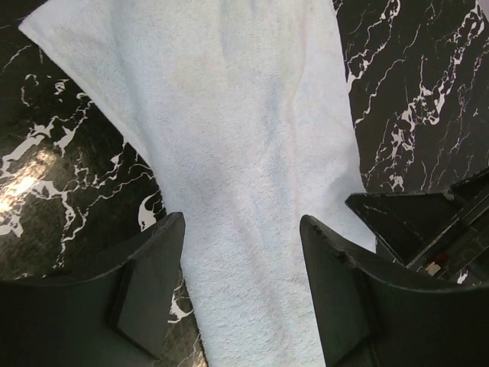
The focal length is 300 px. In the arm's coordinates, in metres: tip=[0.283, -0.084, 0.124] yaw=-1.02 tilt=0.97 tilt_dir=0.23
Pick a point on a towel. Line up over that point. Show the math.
Towel: at (244, 115)
Where the gripper would land: (185, 212)
Offset right in the picture ≈ 0.054 m
Offset up in the picture ≈ 0.089 m
Picture right, in the arm's axes = (cos(yaw), sin(yaw)) = (cos(-1.02), sin(-1.02)) = (0.523, -0.852)
Picture up, in the arm's axes = (-sin(yaw), cos(yaw)) = (0.852, 0.523)
Move = offset right · picture right + offset up · picture up = 0.054 · (0.523, -0.852) + 0.089 · (0.852, 0.523) = (0.104, 0.001) m
Goal = tip + move = (0.283, -0.084) + (0.104, 0.001) = (0.387, -0.083) m
Distance to move = √(0.104² + 0.001²) = 0.104 m
Lined up before the move (within 0.02 m)? 0.104 ≥ 0.02, so no
